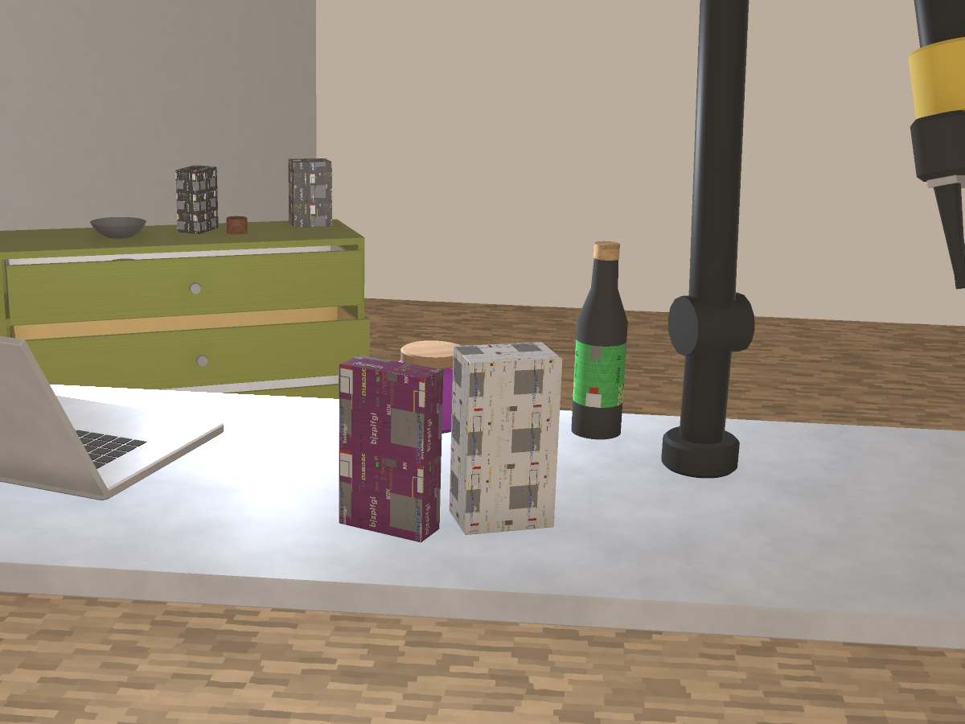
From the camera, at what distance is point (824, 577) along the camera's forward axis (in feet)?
3.949

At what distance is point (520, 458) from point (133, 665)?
177.3cm

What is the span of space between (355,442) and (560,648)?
1.751m

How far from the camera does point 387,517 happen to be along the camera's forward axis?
1258 millimetres

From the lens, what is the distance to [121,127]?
5147 mm

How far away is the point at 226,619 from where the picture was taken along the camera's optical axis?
2.966 metres

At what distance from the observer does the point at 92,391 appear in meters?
1.665

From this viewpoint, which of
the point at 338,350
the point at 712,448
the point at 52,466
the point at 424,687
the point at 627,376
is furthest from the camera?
the point at 627,376

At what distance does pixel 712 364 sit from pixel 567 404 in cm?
316.1

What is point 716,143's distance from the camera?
1.363 m

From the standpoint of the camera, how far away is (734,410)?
4563mm

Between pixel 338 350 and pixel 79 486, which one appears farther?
pixel 338 350

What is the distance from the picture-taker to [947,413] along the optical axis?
4.614 m

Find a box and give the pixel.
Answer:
[390,446]

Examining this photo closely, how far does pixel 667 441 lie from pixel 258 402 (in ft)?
1.723

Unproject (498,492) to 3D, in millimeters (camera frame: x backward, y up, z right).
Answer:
(-1266, -127, 15)

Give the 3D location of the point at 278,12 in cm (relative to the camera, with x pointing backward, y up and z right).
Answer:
(-604.9, 162.5, -94.8)

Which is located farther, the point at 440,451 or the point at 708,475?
the point at 708,475
